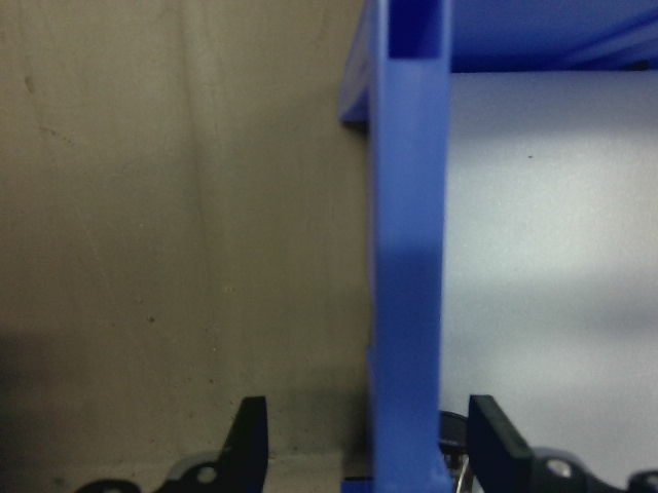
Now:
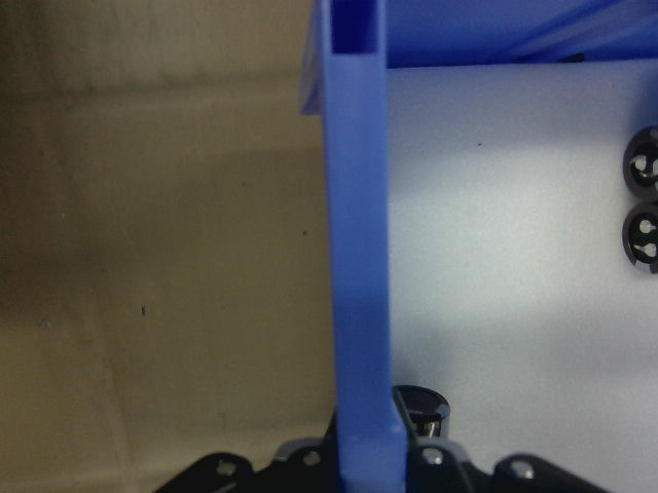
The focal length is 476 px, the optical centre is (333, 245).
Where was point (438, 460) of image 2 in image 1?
on the gripper
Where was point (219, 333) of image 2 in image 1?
out of view
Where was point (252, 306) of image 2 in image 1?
out of view
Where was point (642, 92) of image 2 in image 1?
out of view
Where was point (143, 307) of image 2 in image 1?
out of view
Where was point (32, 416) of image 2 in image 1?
out of view
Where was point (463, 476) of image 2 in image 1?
on the gripper
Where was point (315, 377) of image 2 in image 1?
out of view
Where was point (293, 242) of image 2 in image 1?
out of view
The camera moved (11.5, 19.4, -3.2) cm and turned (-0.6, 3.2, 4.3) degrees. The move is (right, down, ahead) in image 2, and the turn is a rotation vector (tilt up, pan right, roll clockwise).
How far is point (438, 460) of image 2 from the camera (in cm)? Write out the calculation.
Same point in image 1: it moves with the camera, so can't triangulate
Depth by eye ≈ 11.2 cm
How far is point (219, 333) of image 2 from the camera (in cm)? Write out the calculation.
Same point in image 1: out of view, so can't triangulate
Depth by eye ≈ 30.6 cm
